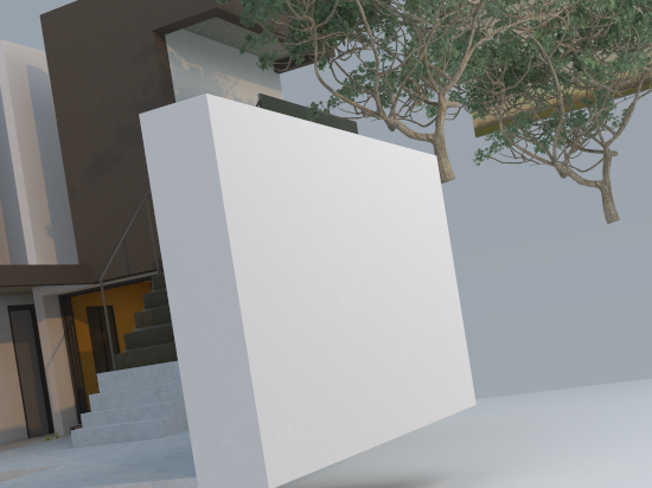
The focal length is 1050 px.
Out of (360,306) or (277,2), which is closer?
(360,306)

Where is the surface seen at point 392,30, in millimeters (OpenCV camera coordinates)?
(800, -2604, 13318)

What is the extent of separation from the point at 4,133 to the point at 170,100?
12.5ft

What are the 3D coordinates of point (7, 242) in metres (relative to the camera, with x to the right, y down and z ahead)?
(-4.99, -0.05, 16.14)

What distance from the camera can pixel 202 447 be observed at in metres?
6.20

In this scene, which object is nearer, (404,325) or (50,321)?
(404,325)

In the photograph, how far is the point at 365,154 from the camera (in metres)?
8.40

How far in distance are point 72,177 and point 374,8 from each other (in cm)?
458

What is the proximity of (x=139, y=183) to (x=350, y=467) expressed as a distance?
4.79 m

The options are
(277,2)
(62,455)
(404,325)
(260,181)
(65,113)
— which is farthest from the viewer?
(65,113)

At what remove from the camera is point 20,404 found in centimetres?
1512

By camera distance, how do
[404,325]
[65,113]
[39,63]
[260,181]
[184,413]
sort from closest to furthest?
[260,181]
[404,325]
[184,413]
[65,113]
[39,63]

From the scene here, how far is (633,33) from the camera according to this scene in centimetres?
1776

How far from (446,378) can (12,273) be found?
19.9 ft

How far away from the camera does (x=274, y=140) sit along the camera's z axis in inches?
274

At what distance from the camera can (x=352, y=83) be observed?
13.6 m

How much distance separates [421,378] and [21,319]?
347 inches

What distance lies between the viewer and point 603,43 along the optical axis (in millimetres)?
19102

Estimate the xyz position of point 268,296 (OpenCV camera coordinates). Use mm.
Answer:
(-355, 325, 6462)

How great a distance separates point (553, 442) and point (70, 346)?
23.9ft

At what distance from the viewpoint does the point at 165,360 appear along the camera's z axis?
11.3 metres

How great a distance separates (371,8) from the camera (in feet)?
41.1

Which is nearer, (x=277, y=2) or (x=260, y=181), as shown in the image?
(x=260, y=181)
